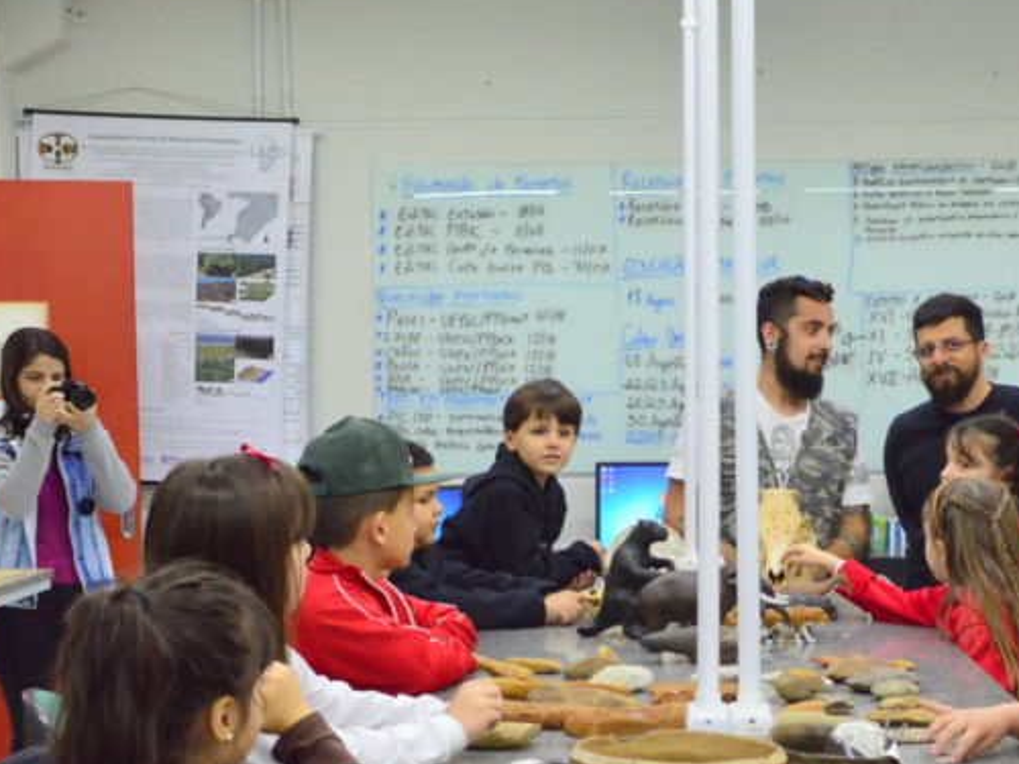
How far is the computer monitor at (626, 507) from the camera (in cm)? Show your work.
Edge pixels: (612, 462), (612, 545)
Actual size: about 26.1 cm
Size in pixels = 545 - 462 = 83 px
Focal length: about 1970 px
Distance = focal length * actual size / size in pixels = 1970 * 26.1 / 83 = 619.5 cm
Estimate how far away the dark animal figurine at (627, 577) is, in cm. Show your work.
Edge pixels: (663, 524), (588, 635)
Actual size: about 23.3 cm
Size in pixels = sqrt((663 - 588)^2 + (635 - 524)^2) = 134 px
Distance = focal length * actual size / size in pixels = 1970 * 23.3 / 134 = 342.5 cm
